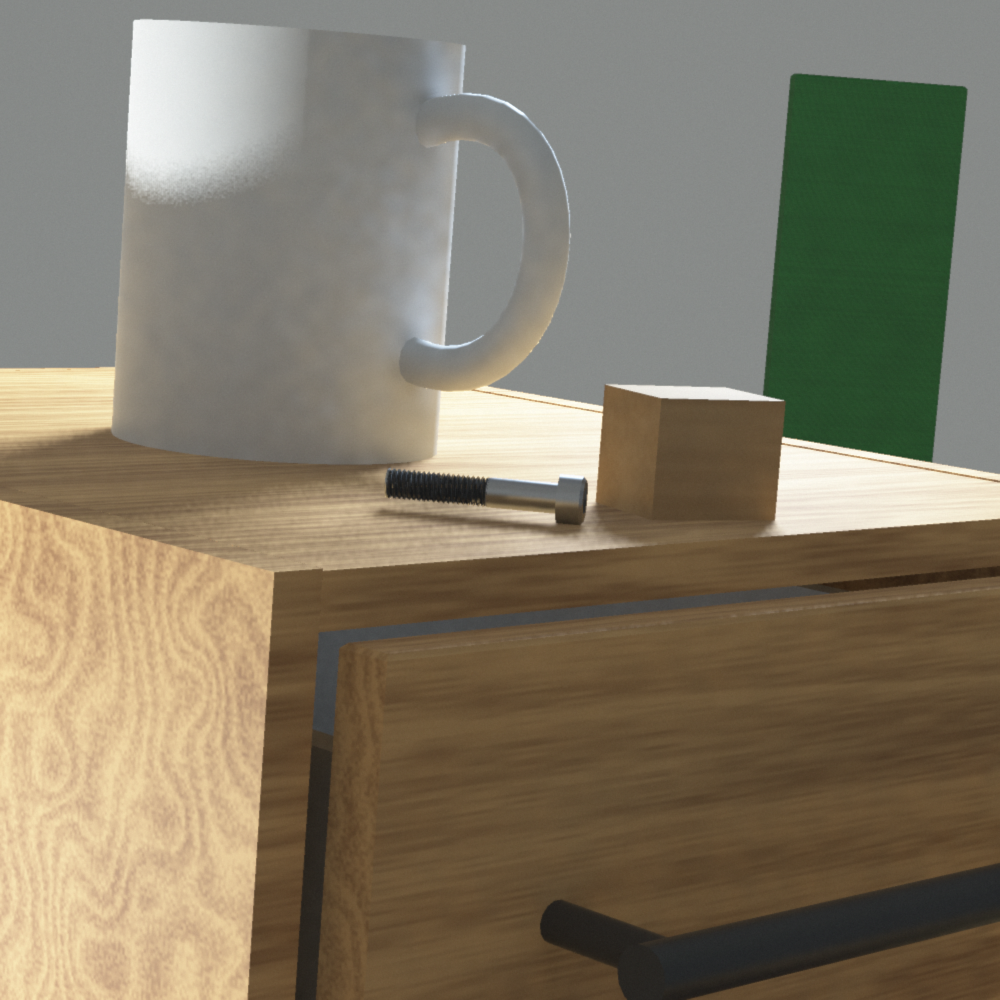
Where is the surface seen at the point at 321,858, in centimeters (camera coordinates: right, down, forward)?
(-3.0, 6.0, 46.1)

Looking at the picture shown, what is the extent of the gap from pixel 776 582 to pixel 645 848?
0.209 ft

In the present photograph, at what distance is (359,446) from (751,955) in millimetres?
168

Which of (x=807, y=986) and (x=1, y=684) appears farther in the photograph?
(x=807, y=986)

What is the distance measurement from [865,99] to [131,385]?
11.273 feet

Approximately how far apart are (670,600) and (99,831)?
0.822ft

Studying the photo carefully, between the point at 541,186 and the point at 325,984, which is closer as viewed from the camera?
the point at 325,984

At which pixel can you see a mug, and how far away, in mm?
[310,243], 576 mm

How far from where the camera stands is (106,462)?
0.561 m

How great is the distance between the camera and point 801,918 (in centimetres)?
47.7

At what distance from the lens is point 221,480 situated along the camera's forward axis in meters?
0.547

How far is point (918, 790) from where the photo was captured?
55.0cm

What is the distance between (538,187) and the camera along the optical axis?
568 millimetres

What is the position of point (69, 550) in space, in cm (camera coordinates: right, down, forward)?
(-7.5, 0.9, 48.0)

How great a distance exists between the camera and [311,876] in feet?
1.519

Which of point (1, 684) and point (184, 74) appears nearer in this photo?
point (1, 684)

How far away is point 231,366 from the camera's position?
57.9 cm

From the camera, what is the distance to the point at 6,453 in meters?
0.563
